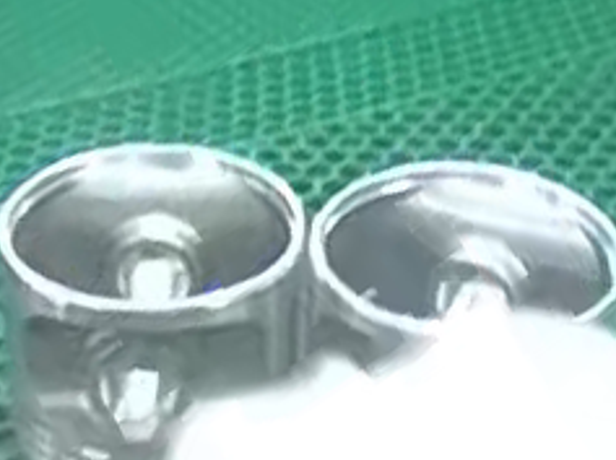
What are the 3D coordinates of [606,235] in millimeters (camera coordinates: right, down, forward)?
(76, 1, 399)

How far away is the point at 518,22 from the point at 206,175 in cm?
26.7

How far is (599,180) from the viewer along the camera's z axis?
0.54 m

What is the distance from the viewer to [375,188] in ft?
1.37

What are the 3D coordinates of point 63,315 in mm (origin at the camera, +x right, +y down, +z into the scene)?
(-61, 21, 389)

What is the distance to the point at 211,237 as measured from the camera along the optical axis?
437mm

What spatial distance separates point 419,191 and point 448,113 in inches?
6.58

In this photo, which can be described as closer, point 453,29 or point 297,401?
point 297,401

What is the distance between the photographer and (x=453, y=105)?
590 millimetres

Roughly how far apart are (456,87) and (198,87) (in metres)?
0.10

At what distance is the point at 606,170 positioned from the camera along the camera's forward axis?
1.797ft

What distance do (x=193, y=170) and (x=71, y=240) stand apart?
1.53 inches

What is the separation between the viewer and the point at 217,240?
0.44 metres

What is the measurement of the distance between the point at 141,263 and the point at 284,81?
0.21m

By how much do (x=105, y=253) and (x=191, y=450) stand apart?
202 mm

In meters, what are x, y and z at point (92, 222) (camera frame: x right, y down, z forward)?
(-0.059, -0.002, 0.428)

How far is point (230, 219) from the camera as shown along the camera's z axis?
1.424 ft

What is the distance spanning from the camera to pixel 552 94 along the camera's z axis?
1.942ft

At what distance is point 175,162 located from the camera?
0.43 m
